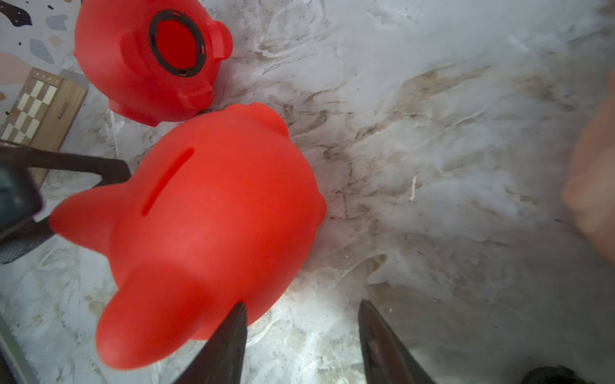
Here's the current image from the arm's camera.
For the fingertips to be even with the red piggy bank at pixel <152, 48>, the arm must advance 5.1in.
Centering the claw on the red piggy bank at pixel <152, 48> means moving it 4.6in left and 4.1in up.
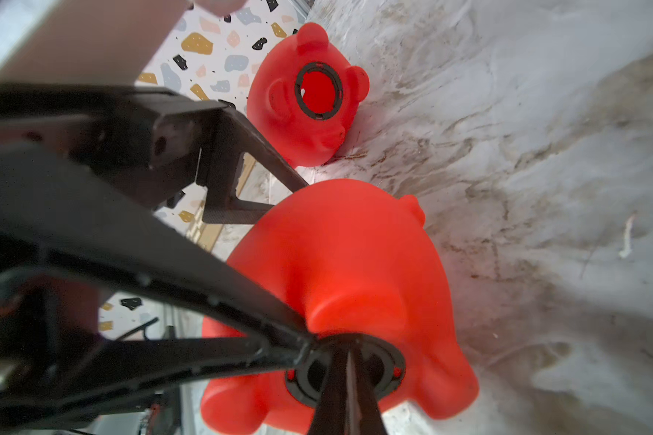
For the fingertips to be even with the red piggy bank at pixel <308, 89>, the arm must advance 7.2in.
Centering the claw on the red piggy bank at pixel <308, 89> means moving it 1.4in left and 3.4in up.
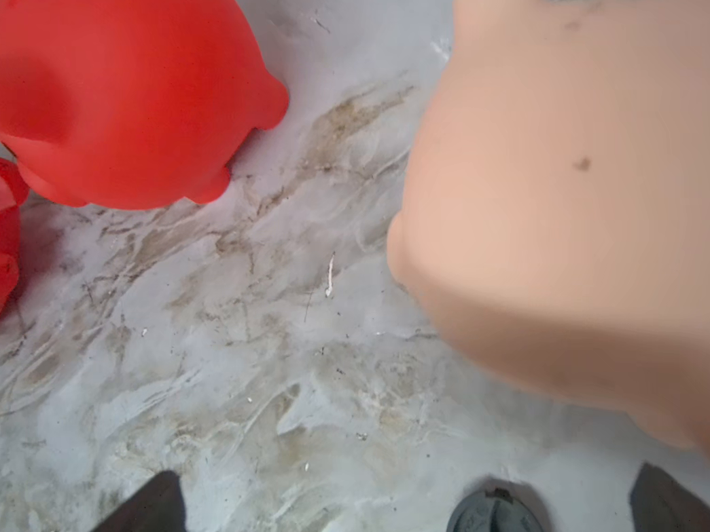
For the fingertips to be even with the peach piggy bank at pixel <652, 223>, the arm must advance 0.6in.
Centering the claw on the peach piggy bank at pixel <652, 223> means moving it 1.7in right and 2.0in up.
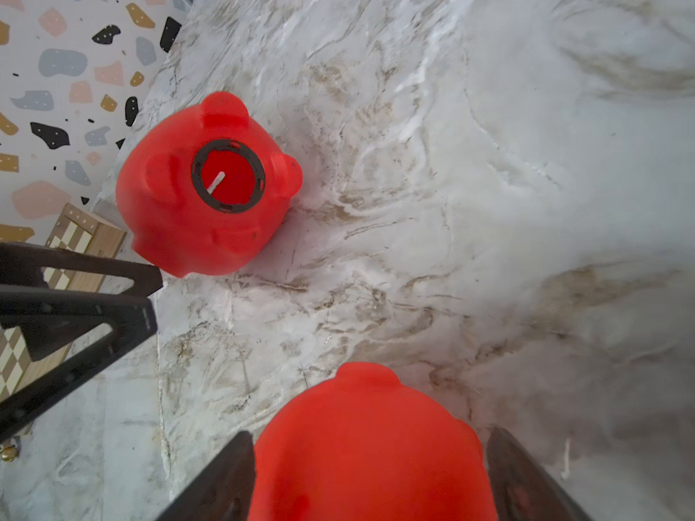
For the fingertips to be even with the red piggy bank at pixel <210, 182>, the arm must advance 5.8in.
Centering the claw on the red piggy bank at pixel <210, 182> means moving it 4.3in left and 1.6in up.
